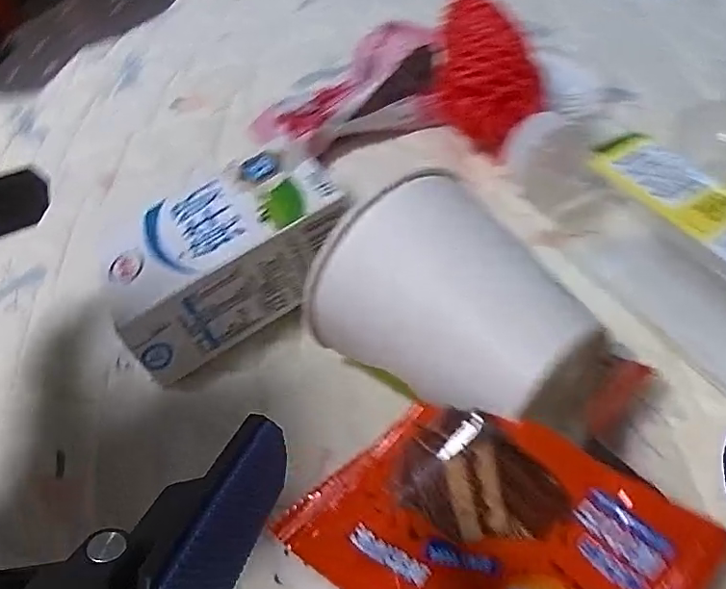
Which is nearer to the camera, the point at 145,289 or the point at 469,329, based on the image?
the point at 469,329

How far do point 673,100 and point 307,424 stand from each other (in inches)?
10.82

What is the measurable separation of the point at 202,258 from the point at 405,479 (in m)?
0.117

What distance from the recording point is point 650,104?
305mm

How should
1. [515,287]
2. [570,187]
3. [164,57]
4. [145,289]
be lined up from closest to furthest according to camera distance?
[515,287]
[145,289]
[570,187]
[164,57]

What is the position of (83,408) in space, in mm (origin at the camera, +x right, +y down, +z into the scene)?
(-130, 52, 247)

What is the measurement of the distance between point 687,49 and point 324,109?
0.254m

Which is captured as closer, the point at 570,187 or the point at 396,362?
the point at 396,362

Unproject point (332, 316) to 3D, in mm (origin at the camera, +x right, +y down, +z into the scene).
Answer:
(-10, 7, 201)

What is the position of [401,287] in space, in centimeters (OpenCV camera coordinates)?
(1.2, -0.2, 18.2)

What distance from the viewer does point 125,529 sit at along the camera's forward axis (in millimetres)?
205

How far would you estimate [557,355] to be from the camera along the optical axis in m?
0.156

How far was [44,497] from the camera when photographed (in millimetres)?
220

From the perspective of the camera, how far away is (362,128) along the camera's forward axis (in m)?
0.314

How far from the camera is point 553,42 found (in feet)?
1.217

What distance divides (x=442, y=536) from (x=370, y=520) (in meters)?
0.022

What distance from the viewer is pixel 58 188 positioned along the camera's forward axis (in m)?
0.382

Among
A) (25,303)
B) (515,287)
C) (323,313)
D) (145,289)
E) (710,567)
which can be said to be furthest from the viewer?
(25,303)

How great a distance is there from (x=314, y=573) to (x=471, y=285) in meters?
0.108

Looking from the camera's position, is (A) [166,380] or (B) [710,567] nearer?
(B) [710,567]

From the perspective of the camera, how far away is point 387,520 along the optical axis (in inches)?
6.50

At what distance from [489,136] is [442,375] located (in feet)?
0.478

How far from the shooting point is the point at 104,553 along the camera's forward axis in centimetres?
7.7
